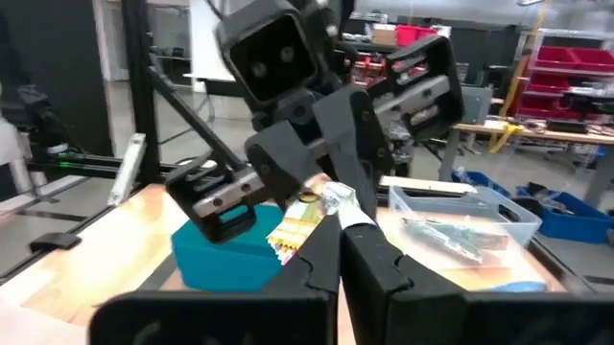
Operator: Which has the larger distance to the camera, the spot at (335, 155) or the spot at (386, 43)?
Robot: The spot at (386, 43).
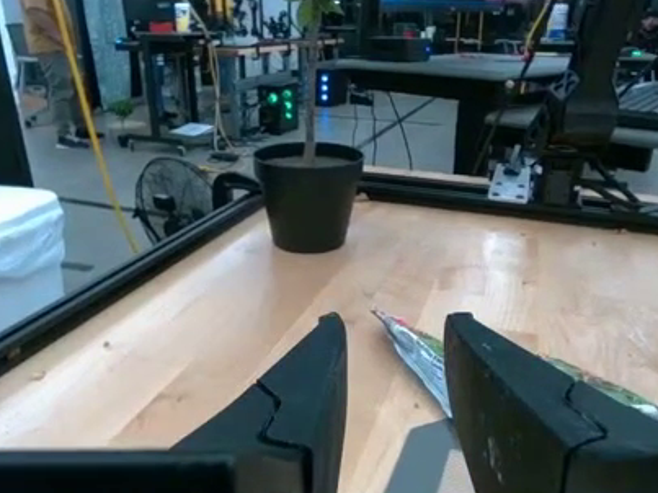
Operator: Which has the larger distance to the camera, the spot at (77, 358) or the spot at (43, 248)?
Robot: The spot at (43, 248).
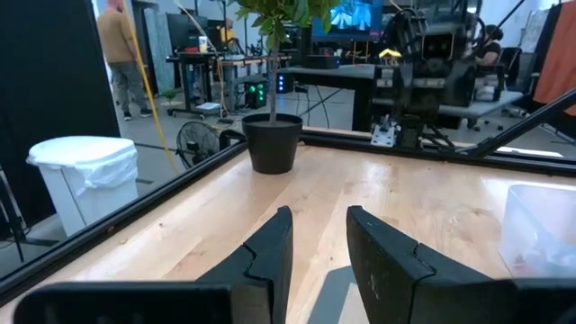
Operator: Which has the larger distance to the camera, the spot at (519, 158) or the spot at (85, 165)?
Robot: The spot at (85, 165).
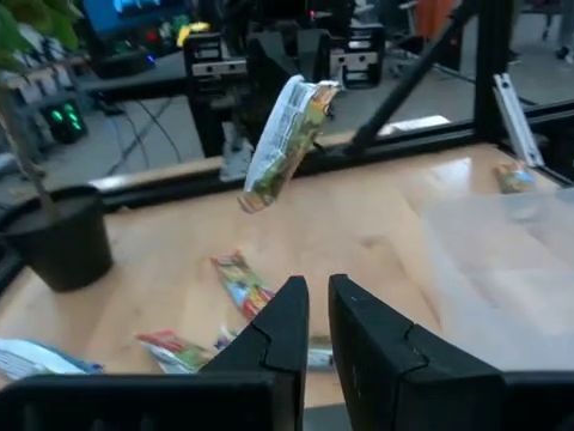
Operator: Which has the larger distance to the camera, the spot at (500, 76) or the spot at (233, 89)?
Robot: The spot at (500, 76).
